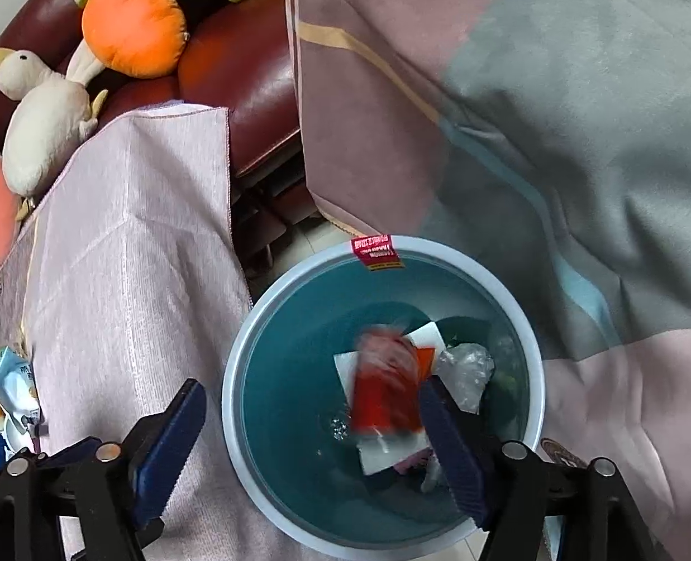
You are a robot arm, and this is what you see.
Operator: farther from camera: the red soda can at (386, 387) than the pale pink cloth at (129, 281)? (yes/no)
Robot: yes
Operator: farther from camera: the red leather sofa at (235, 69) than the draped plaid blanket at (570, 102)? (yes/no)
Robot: yes
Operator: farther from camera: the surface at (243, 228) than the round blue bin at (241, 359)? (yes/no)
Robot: yes
